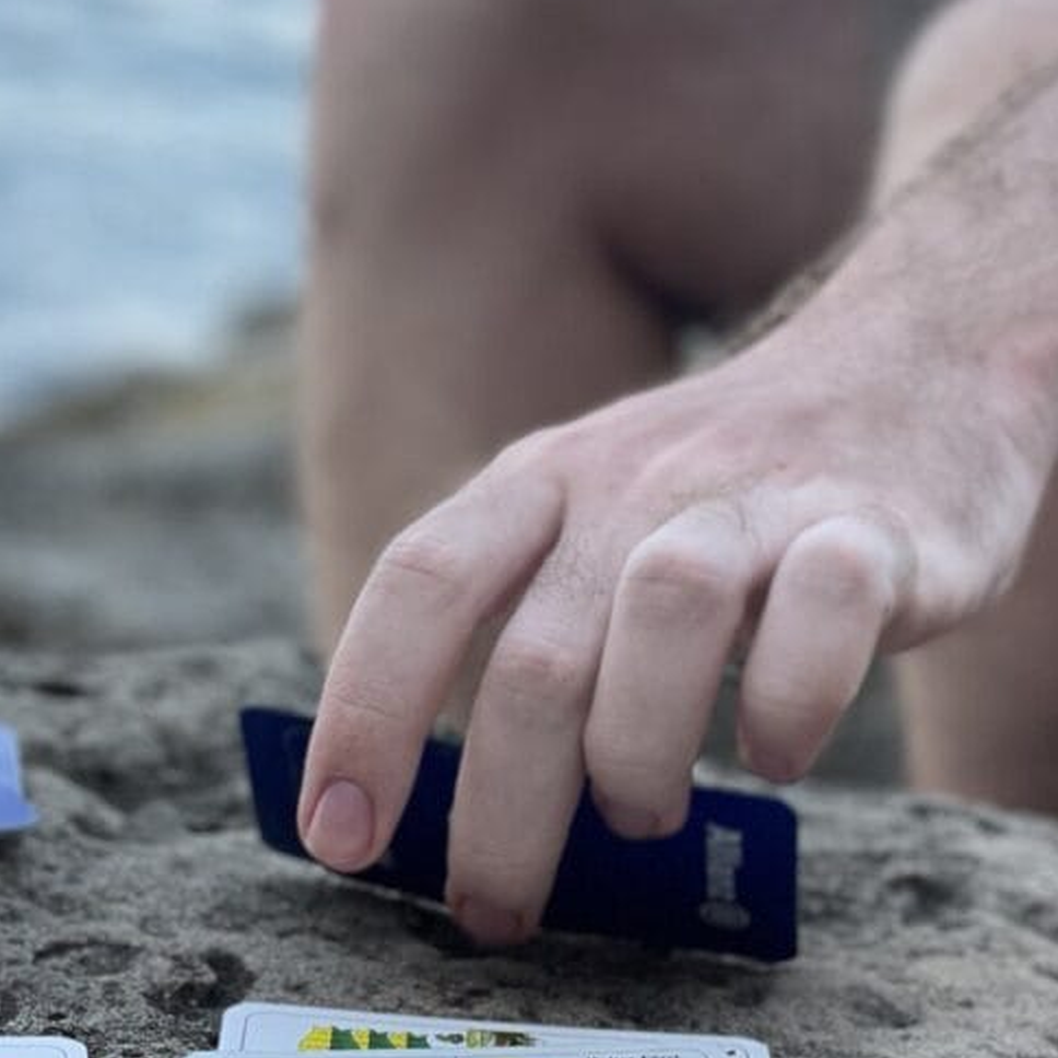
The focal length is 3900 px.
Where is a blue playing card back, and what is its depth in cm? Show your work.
Pixel: (593, 868)
Edge pixels: (254, 783), (796, 903)
Apparent span = √((796 - 254)² + (903 - 783)²) = 555 px
True span ≈ 9.6 cm
Distance from the camera = focal length × true span / apparent span = 3900 × 9.6 / 555 = 67.5 cm
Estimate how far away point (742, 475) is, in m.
0.63
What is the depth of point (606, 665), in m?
0.61
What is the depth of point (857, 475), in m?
0.64
